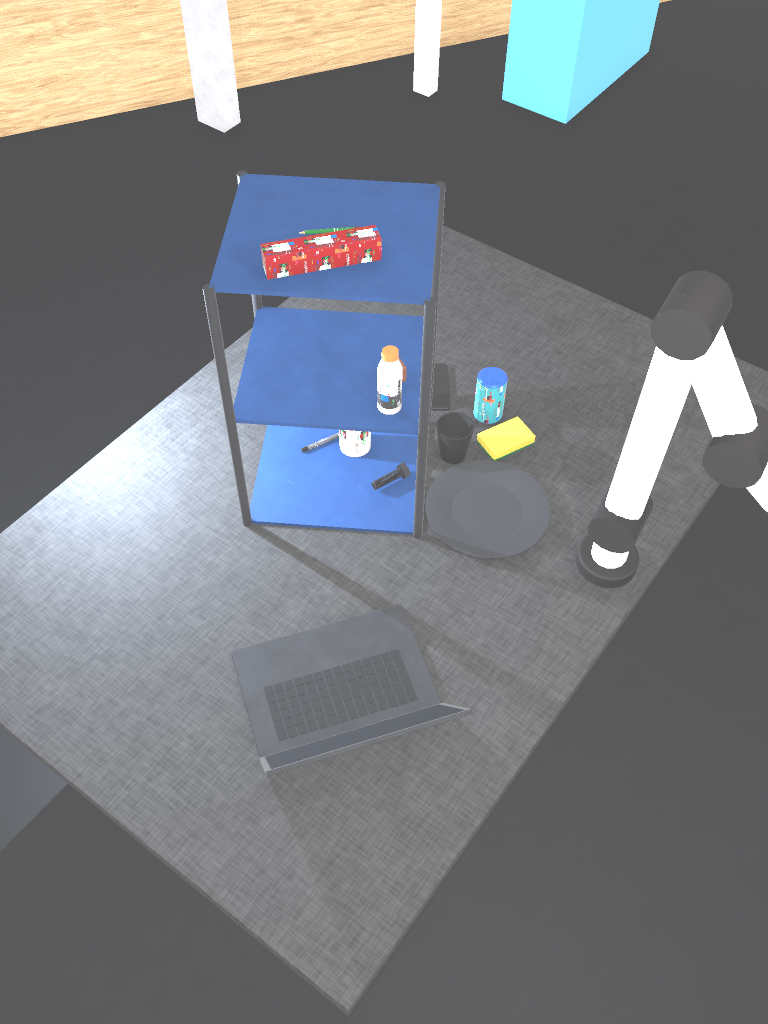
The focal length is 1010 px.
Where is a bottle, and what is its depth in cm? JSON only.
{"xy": [389, 381], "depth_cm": 180.7}
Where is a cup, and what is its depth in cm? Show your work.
Position in the image: (454, 436)
Edges: (455, 412), (455, 463)
Span in pixels = 463 - 412 = 51 px
Actual span ~ 11.1 cm
Distance = focal length * actual span / span in pixels = 1010 * 11.1 / 51 = 219.8 cm
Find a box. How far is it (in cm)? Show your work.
Position in the image: (321, 252)
Edges: (263, 262), (380, 241)
Span in pixels = sqrt((380 - 263)**2 + (262 - 241)**2) = 119 px
Actual span ~ 19.3 cm
Distance = focal length * actual span / span in pixels = 1010 * 19.3 / 119 = 163.8 cm
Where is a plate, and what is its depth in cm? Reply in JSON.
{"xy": [487, 509], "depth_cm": 213.6}
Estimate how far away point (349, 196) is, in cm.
177.4
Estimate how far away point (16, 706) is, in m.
1.85
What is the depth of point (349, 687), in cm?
186.7
